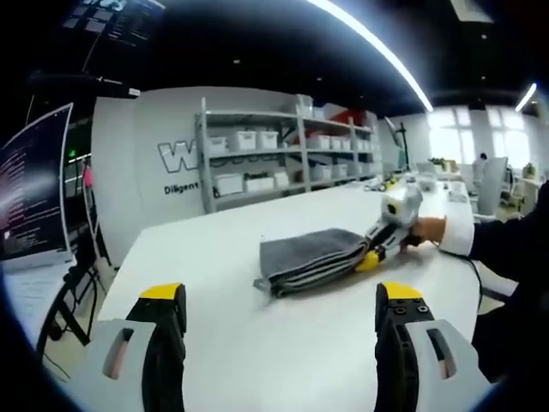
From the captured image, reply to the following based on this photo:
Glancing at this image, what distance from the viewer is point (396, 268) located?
286 millimetres

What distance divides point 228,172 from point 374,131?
166.20 inches

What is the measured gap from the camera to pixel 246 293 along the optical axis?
29.2 cm

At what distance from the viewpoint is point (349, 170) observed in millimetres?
3840

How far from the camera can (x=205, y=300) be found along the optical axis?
0.888 feet

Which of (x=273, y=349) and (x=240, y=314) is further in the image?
(x=240, y=314)

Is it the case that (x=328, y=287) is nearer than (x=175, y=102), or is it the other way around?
(x=328, y=287)

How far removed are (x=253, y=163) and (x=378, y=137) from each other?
4309 millimetres

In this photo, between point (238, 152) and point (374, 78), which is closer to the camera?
point (238, 152)

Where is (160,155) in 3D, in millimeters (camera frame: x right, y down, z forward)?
(-1709, -725, 2191)

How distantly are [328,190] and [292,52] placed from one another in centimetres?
227.8

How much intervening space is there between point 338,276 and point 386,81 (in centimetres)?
443.9

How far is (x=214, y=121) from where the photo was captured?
233.4 cm

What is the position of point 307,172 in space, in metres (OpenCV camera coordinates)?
(0.464, -0.526, 2.811)

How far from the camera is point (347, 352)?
0.477 feet

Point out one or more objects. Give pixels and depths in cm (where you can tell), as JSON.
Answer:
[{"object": "monitor", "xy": [34, 189]}, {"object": "shelving rack", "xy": [283, 154]}, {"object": "white desk", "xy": [257, 335], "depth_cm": 19.5}]

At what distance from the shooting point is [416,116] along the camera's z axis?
13.401ft

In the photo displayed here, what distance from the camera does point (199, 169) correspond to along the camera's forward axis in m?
2.564
